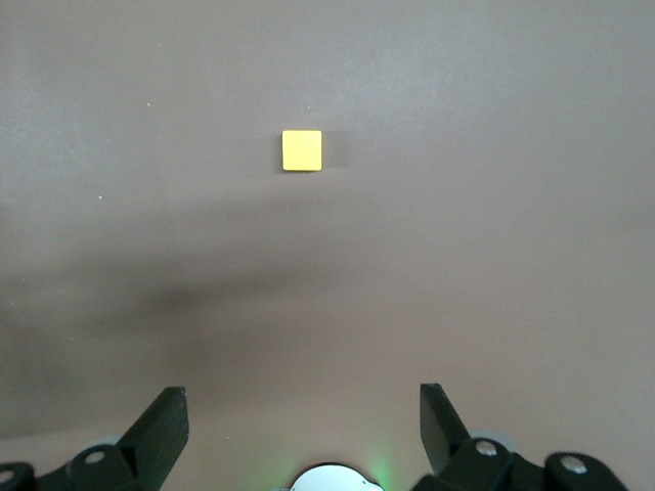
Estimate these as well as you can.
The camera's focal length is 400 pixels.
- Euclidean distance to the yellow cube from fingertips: 407 millimeters
